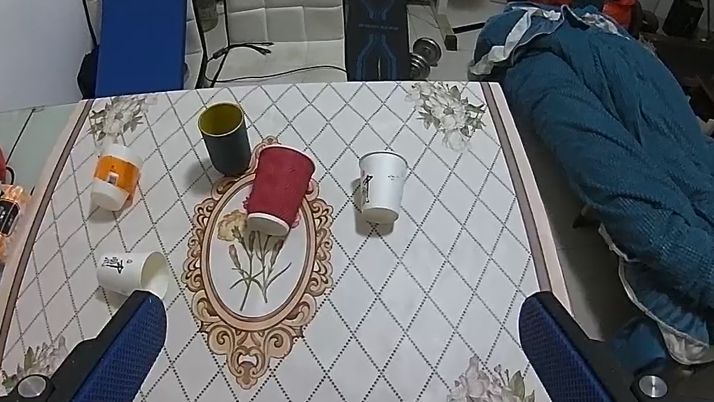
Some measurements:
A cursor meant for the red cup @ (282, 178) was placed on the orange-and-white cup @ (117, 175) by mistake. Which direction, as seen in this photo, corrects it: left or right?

right

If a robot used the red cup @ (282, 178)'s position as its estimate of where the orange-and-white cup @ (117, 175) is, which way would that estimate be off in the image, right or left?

right

